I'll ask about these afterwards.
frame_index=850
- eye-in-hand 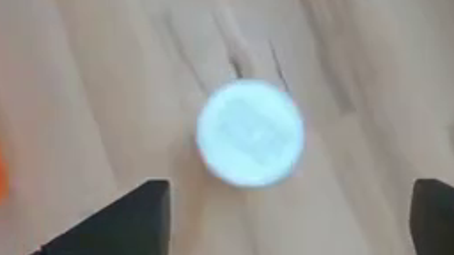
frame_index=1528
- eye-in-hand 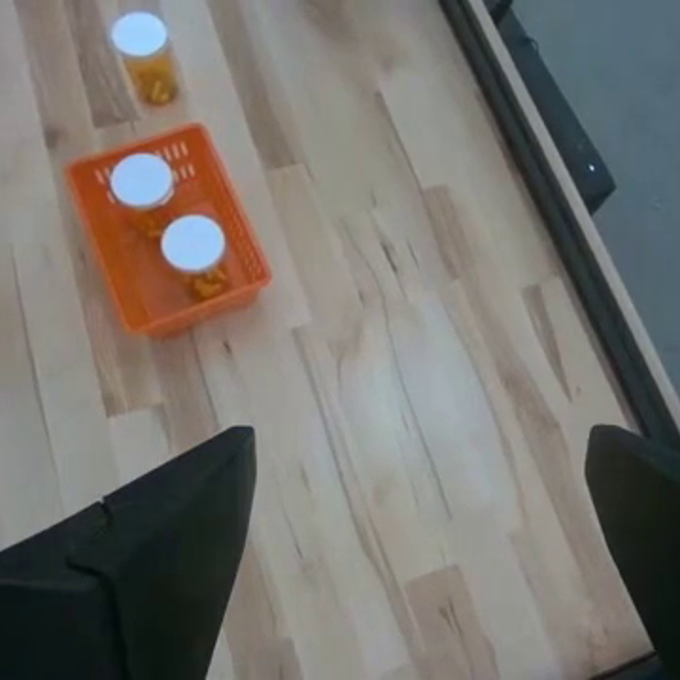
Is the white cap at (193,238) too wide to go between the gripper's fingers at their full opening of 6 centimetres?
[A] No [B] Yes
[A]
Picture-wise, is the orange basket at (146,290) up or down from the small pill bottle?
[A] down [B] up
[A]
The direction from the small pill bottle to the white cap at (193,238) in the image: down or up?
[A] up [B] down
[B]
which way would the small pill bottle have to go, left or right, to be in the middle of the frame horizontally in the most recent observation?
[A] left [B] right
[B]
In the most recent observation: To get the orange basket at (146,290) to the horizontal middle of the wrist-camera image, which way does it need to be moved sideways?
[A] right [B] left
[A]
